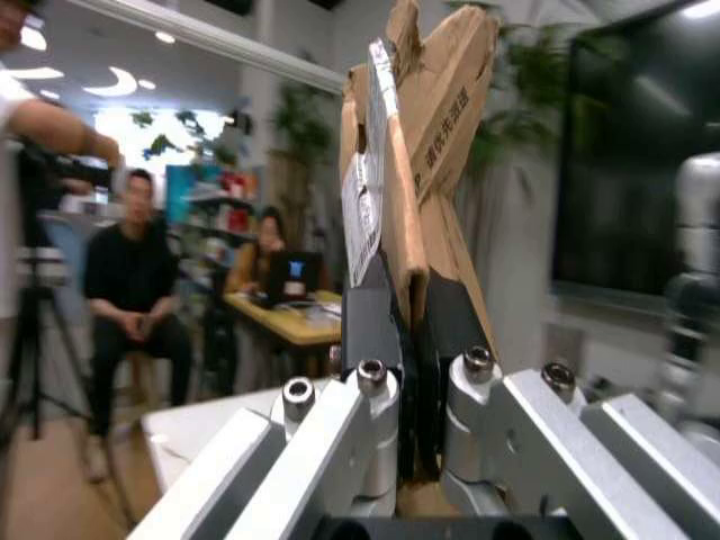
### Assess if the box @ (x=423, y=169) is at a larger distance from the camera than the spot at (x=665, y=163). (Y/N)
N

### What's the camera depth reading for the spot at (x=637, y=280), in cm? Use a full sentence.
The spot at (x=637, y=280) sits 192 centimetres from the camera.

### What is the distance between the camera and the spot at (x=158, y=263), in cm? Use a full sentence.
The estimated depth of the spot at (x=158, y=263) from the camera is 234 centimetres.

